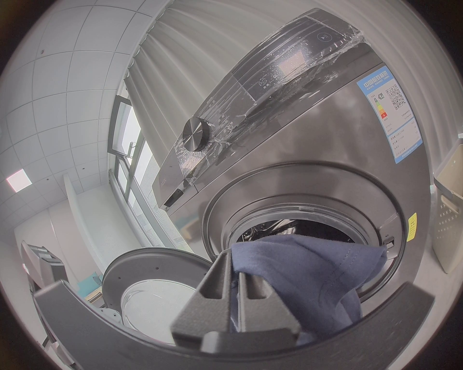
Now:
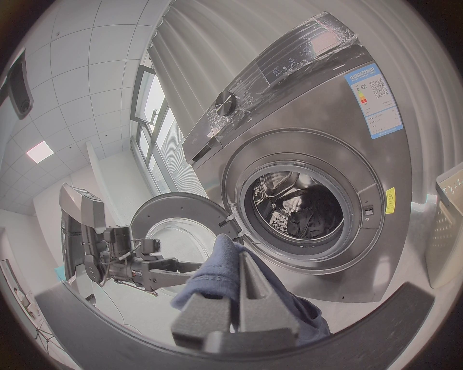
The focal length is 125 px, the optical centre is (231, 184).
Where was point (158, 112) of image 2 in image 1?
[135, 144]
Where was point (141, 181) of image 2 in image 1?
[121, 218]
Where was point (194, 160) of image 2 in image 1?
[167, 205]
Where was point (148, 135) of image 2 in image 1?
[126, 169]
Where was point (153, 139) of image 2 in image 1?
[131, 173]
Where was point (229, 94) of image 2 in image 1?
[199, 121]
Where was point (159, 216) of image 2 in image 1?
[131, 278]
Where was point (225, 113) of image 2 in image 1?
[195, 147]
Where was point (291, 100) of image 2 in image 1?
[289, 122]
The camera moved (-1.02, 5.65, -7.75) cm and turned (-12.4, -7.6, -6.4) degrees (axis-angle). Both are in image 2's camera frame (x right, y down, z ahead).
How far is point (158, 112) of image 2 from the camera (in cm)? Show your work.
Match in image 1: (135, 144)
Lens distortion: too large to triangulate
Depth ≈ 188.0 cm
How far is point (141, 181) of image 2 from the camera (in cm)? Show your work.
Match in image 1: (121, 218)
Lens distortion: too large to triangulate
Depth ≈ 318.6 cm
